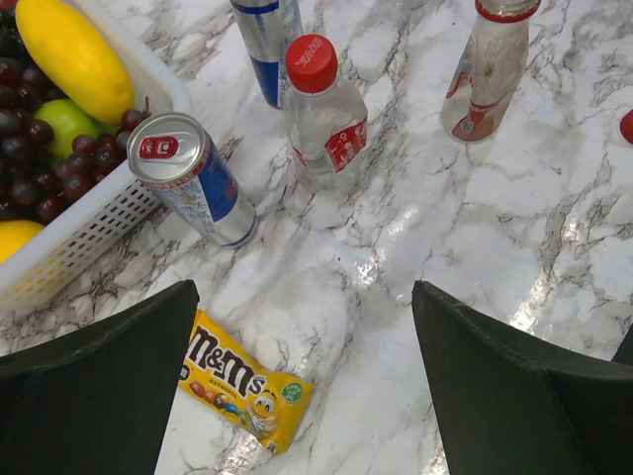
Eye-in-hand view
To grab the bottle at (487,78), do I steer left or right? Should be right.
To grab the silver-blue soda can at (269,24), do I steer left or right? Should be left.
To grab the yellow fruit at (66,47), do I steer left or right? Should be left.
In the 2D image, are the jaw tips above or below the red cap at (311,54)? In the 2D image, the jaw tips are below the red cap at (311,54).
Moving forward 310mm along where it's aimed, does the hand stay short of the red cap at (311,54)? No
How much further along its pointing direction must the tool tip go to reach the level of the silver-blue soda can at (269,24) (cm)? Around 24.1cm forward.
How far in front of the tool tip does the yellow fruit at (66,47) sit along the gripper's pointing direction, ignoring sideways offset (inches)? 9.5in in the pointing direction.
